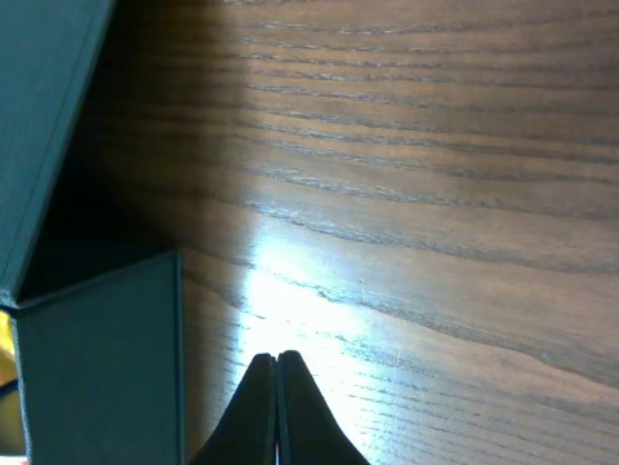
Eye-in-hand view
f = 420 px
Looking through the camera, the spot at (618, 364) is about 5.6 inches away.
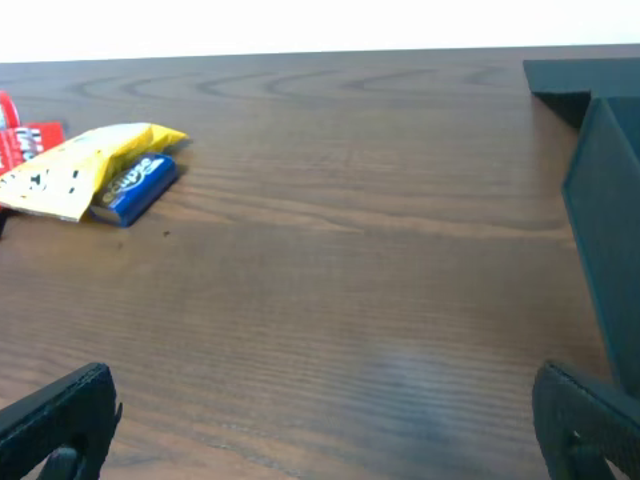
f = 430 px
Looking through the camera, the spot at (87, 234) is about 14.2 inches away.
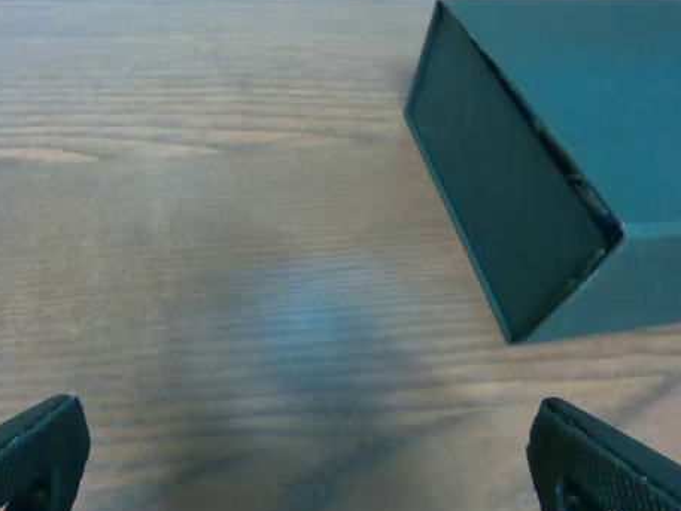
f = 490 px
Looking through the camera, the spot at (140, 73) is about 13.0 inches away.
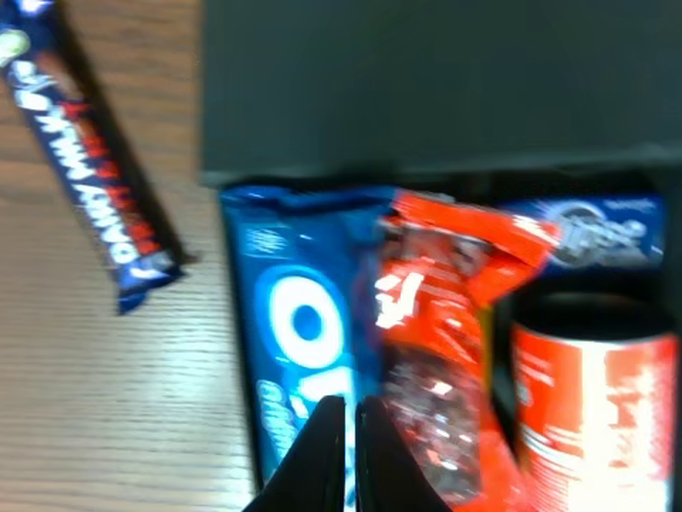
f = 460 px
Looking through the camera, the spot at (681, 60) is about 6.0 inches away.
